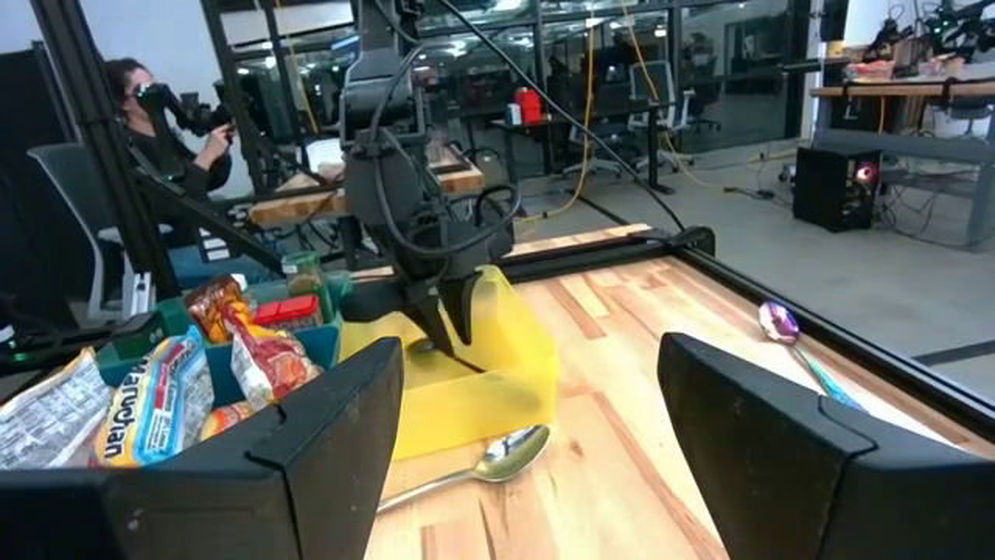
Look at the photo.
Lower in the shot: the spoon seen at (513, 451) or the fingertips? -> The spoon seen at (513, 451)
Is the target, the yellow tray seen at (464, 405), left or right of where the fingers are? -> Left
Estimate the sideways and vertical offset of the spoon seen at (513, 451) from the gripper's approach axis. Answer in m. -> Right by 0.004 m; down by 0.200 m
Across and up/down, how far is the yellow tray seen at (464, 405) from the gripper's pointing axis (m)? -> Left by 0.035 m; down by 0.184 m
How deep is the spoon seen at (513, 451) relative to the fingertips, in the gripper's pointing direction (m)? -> 0.218 m
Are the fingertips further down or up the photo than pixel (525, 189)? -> Down
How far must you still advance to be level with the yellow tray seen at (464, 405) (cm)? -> 25.5 cm
